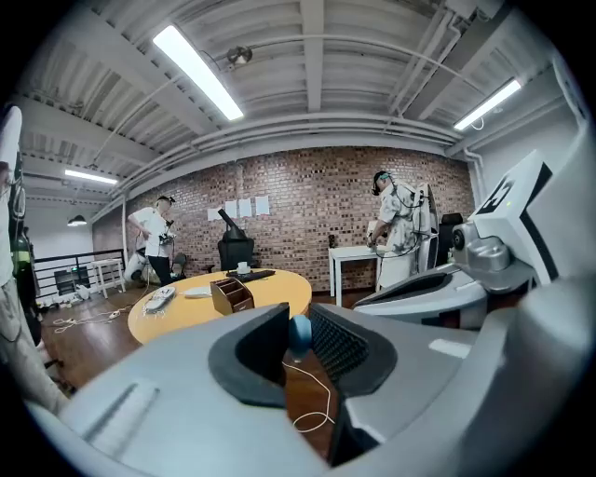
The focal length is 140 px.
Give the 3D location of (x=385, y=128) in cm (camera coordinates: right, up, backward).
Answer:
(137.1, 171.0, -166.3)

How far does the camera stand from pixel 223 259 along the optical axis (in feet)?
5.966

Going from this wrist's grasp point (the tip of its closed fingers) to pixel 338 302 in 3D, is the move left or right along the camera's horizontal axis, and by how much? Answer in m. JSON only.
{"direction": "right", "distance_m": 0.491}

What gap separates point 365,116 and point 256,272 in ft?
7.867

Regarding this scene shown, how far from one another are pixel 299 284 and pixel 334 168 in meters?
1.992

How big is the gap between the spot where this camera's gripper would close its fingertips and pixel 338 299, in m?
1.708

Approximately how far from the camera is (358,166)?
206.3 cm

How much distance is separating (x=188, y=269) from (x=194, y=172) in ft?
6.392

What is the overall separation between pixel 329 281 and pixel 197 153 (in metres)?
3.177

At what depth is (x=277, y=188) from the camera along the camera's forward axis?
218.0 centimetres

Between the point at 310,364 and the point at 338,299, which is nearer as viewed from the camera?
the point at 310,364

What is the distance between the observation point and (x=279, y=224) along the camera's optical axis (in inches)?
86.55

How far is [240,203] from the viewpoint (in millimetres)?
2242

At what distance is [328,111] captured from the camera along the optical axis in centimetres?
170.1

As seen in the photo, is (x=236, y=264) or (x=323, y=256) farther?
(x=323, y=256)

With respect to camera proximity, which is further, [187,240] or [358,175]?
[187,240]

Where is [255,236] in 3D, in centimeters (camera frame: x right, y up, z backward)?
(-68.8, 1.1, -224.1)

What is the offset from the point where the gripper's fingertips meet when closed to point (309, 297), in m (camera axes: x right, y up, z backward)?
(0.046, -0.225, -0.499)

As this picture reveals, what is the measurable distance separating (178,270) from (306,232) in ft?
8.496

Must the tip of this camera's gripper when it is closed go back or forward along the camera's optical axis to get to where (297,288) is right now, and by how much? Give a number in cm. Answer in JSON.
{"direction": "forward", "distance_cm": 62.6}

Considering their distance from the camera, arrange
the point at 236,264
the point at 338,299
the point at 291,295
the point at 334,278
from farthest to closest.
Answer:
the point at 334,278 > the point at 236,264 > the point at 338,299 > the point at 291,295

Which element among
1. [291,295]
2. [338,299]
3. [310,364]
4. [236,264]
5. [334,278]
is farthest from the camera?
[334,278]

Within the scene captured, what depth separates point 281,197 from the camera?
2.179m

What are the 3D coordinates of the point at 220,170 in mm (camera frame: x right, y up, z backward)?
(-1421, 1212, -2251)

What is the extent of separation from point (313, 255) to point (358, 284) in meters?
0.888

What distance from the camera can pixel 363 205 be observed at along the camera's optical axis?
2078 millimetres

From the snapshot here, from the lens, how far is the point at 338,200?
210.8 centimetres
